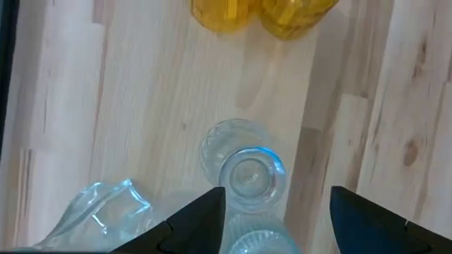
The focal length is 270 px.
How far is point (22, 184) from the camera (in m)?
0.290
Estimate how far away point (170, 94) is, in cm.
26.3
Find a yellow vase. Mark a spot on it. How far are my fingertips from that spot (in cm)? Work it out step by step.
Where the fingertips would meet: pixel (281, 199), depth ~ 11.0 cm
Yellow vase: pixel (224, 16), depth ~ 23.5 cm
Forward = object depth - fingertip depth = 23.5 - 11.0 = 12.5 cm
Right of the fingertips ~ -3.8 cm
Down from the fingertips ~ -13.8 cm
Straight-line distance = sqrt(forward**2 + right**2 + down**2) = sqrt(12.5**2 + (-3.8)**2 + (-13.8)**2) = 19.0 cm
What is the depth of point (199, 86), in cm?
26.5
